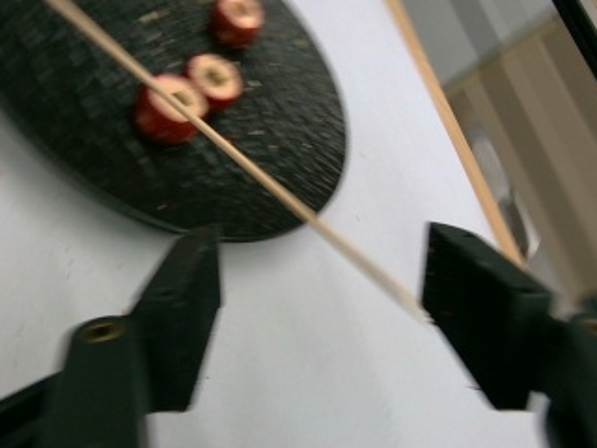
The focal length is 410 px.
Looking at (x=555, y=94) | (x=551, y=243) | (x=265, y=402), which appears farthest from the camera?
(x=551, y=243)

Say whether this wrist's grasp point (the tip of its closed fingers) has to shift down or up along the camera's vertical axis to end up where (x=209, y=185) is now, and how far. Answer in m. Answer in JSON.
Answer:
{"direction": "up", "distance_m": 0.025}

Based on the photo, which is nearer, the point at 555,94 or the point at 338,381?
the point at 338,381

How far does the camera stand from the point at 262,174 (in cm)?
21.3

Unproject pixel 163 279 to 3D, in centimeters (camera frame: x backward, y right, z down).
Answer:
(-7.4, -2.5, 1.0)

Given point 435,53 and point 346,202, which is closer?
point 346,202

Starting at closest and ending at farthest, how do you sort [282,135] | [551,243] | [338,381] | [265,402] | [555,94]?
[265,402] < [338,381] < [282,135] < [555,94] < [551,243]

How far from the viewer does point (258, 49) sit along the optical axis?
25.8 centimetres

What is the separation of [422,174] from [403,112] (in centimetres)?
6.4

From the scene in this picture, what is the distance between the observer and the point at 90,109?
16.8 centimetres

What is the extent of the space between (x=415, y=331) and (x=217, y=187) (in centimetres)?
16.7

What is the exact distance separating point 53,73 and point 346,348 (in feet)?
0.639

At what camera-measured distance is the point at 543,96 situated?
4.325 feet

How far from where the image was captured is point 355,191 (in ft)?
0.946

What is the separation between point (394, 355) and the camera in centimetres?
25.2

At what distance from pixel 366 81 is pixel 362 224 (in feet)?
0.485

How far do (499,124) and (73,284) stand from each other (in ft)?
5.047

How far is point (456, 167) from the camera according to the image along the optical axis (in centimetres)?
41.3

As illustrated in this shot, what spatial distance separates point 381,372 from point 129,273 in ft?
0.507

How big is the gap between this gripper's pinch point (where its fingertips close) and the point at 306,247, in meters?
0.126

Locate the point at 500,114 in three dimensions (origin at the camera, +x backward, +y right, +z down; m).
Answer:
(-1.412, 0.697, -0.377)

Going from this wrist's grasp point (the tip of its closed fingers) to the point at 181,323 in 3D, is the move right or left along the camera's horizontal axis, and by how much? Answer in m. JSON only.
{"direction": "left", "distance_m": 0.026}

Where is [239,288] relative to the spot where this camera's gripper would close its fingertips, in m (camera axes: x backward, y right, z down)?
(-0.086, -0.034, 0.025)

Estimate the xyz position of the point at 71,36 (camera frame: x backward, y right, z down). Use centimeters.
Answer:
(-17.7, -10.2, -8.4)

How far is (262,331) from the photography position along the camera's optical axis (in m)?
0.197

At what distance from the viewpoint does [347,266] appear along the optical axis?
0.255 metres

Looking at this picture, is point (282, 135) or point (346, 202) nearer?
point (282, 135)
